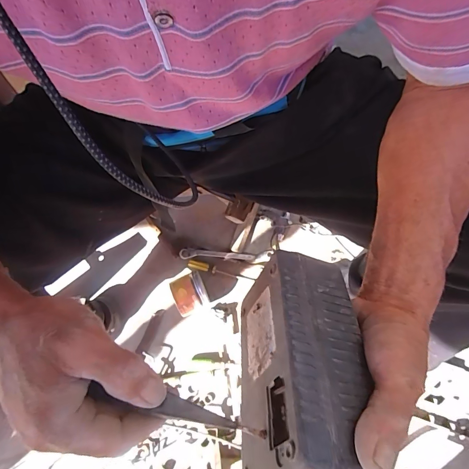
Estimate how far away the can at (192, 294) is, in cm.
73.5
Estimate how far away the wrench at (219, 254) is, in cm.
79.9
